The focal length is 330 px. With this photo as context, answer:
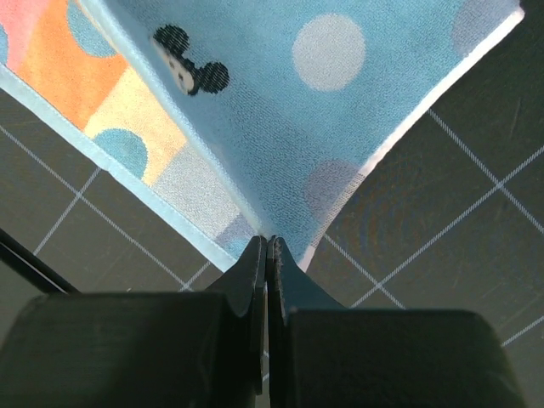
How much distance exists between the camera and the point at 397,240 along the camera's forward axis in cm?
24.0

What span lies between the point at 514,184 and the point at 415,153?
2.78 inches

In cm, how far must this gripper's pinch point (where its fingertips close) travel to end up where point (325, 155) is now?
8.4

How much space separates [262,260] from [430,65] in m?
0.165

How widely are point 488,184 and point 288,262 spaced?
185 mm

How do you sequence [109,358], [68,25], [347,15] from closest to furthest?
[109,358] → [347,15] → [68,25]

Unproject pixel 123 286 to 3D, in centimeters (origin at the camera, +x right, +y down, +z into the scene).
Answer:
(-12.3, 6.8, 27.2)

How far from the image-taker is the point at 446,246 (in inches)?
9.37

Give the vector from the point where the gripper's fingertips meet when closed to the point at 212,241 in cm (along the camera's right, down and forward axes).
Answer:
(-4.3, 1.1, 10.4)

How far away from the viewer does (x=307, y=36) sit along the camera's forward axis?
201 mm

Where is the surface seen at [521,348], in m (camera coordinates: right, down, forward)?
(0.191, 0.111, 0.254)

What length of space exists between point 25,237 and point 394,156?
29.4cm

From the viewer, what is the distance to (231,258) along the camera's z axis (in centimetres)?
25.5

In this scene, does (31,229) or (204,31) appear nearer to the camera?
(204,31)

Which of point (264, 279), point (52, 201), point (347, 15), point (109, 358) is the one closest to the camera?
point (109, 358)

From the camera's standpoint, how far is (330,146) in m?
0.209

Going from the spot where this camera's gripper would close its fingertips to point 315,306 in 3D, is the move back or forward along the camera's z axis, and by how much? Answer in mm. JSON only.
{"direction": "back", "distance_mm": 115}

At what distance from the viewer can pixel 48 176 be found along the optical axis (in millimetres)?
252

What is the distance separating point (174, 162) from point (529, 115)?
23.8 centimetres

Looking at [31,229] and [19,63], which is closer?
[19,63]

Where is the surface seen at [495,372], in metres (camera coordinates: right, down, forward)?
(0.020, 0.015, 0.030)

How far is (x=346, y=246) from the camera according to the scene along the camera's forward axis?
9.64 inches

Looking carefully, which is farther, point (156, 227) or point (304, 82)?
point (156, 227)

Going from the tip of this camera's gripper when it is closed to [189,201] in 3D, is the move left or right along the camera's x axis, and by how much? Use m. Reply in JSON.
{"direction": "left", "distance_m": 0.060}

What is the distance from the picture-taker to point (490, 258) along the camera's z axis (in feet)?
0.779

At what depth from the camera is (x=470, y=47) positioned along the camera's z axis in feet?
0.628
